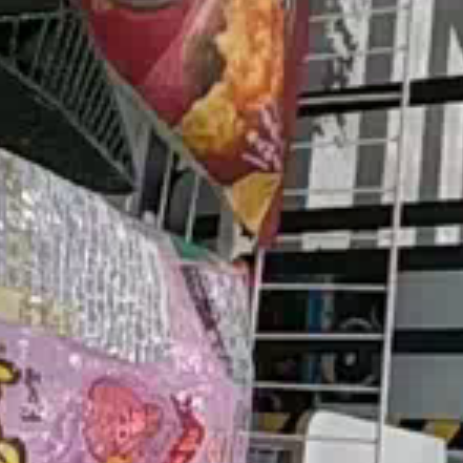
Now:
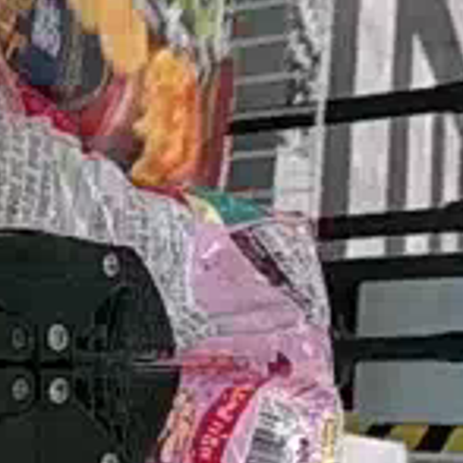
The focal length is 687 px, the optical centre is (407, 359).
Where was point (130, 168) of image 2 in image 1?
[207, 92]
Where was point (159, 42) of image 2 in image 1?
out of view
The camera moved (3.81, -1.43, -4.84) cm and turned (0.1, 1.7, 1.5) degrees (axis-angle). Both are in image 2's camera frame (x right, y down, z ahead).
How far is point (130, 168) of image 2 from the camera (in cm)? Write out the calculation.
In image 1: (207, 92)
Lens distortion: small
Without the rotation = (207, 92) rotated by (-0.1, -1.7, -1.5) degrees = (178, 97)
Disparity in y = 97 - 168 = -71 px
Pixels from centre = 97 - 359 = -262 px
Depth = (focal length * move down - pixels from centre * move ahead) / disparity = (687 * (-1.43) - (-262) * (-4.84)) / (-71) = (-982.41 - 1268.08) / (-71) = -2250.49 / (-71) = 31.7 cm
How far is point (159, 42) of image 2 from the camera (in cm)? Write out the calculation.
In image 1: out of view, so can't triangulate
Estimated depth: about 31.6 cm
